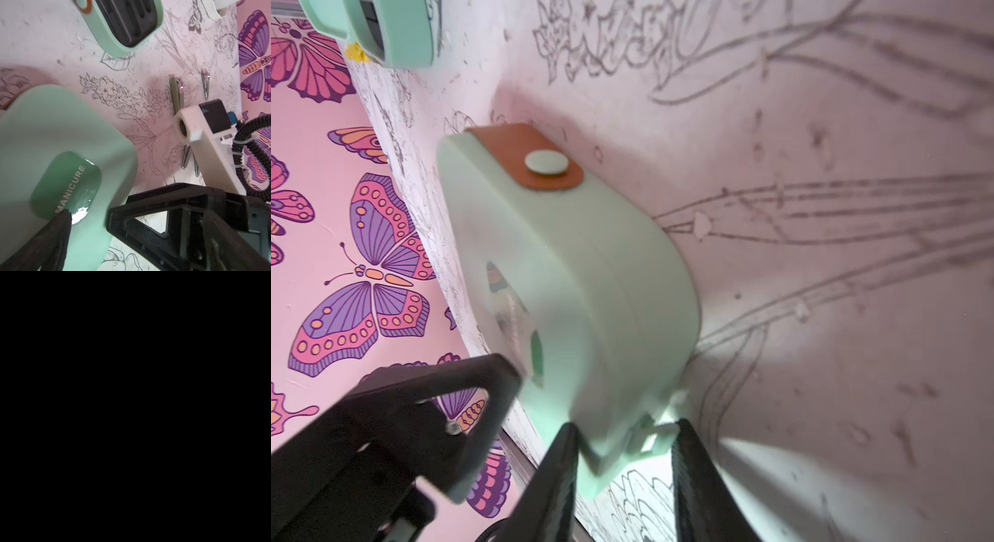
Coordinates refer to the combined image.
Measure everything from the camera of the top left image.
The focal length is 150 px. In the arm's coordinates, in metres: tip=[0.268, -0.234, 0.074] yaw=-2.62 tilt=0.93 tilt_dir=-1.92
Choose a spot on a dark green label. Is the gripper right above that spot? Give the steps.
Dark green label: at (67, 183)
Spot straight below the gripper: (104, 203)
Gap right in the picture ≈ -0.029 m
Gap up in the picture ≈ 0.020 m
Picture right, in the arm's axes = (cos(yaw), sin(yaw)) = (cos(-2.62), sin(-2.62)) = (-0.867, -0.498)
Picture up, in the arm's axes = (-sin(yaw), cos(yaw)) = (0.498, -0.867)
Move = gap right × picture right + gap up × picture up = -0.029 × (-0.867, -0.498) + 0.020 × (0.498, -0.867) = (0.035, -0.003) m
Goal = tip + move = (0.268, -0.234) + (0.035, -0.003) = (0.303, -0.237) m
Distance to move = √(0.035² + (-0.003)²) = 0.035 m
Lined up (within 0.02 m)? 0.035 ≥ 0.02, so no
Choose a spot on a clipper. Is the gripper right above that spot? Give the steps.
Clipper: at (176, 93)
Spot straight below the gripper: (104, 203)
Gap right in the picture ≈ 0.129 m
Gap up in the picture ≈ 0.115 m
Picture right, in the arm's axes = (cos(yaw), sin(yaw)) = (cos(-2.62), sin(-2.62)) = (-0.867, -0.498)
Picture up, in the arm's axes = (-sin(yaw), cos(yaw)) = (0.498, -0.867)
Move = gap right × picture right + gap up × picture up = 0.129 × (-0.867, -0.498) + 0.115 × (0.498, -0.867) = (-0.055, -0.164) m
Goal = tip + move = (0.268, -0.234) + (-0.055, -0.164) = (0.213, -0.398) m
Distance to move = √((-0.055)² + (-0.164)²) = 0.173 m
Lined up (within 0.02 m)? 0.173 ≥ 0.02, so no
